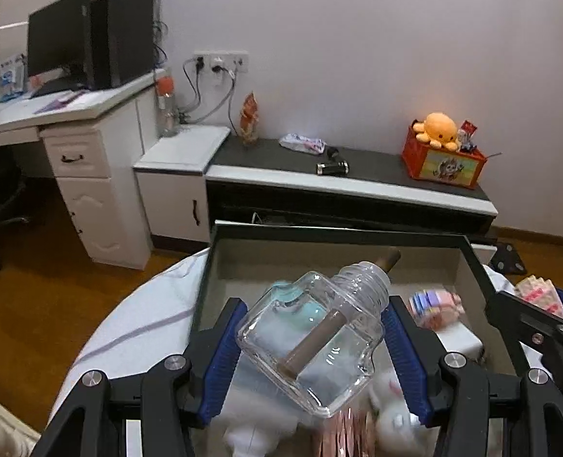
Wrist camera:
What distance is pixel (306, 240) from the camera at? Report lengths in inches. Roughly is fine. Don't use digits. twelve inches
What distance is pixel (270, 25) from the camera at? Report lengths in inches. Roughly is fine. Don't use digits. thirty-nine inches
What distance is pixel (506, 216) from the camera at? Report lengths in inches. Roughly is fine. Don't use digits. fifty-five inches
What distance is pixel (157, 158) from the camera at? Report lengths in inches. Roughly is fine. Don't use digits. forty-two inches
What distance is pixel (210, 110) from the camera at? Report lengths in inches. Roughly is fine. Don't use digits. forty-nine inches
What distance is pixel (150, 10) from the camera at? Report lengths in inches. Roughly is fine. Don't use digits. thirty-four inches
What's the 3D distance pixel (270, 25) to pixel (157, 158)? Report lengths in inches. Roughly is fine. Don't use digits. twenty-seven inches
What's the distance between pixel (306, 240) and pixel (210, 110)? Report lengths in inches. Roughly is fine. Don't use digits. forty-five inches
